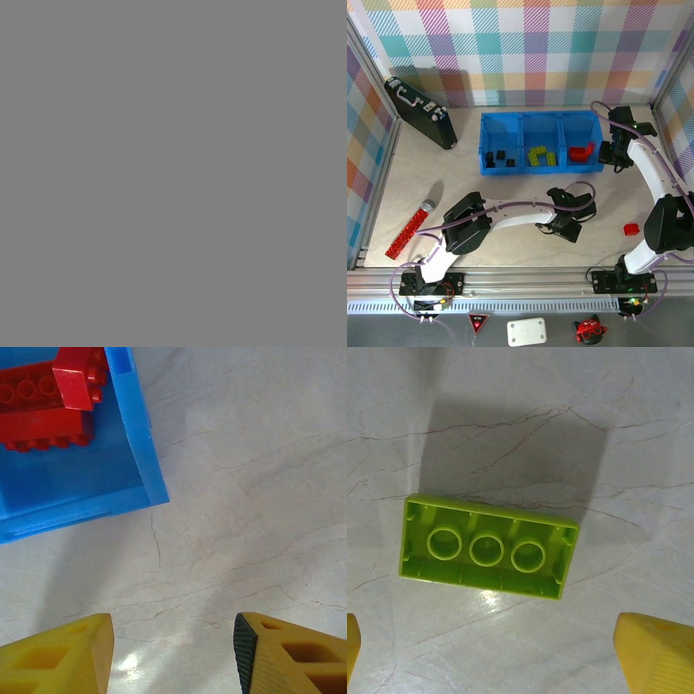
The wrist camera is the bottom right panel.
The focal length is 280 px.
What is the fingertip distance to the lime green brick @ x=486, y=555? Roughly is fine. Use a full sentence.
Distance from the claw tips to the lime green brick @ x=486, y=555 is estimated at 3 cm.
